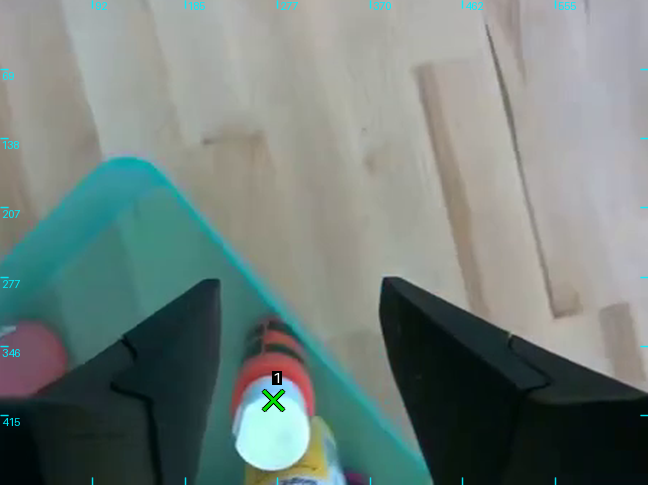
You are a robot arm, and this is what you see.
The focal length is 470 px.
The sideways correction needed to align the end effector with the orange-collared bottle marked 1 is 0.9cm left.
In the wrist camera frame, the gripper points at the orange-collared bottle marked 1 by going down.
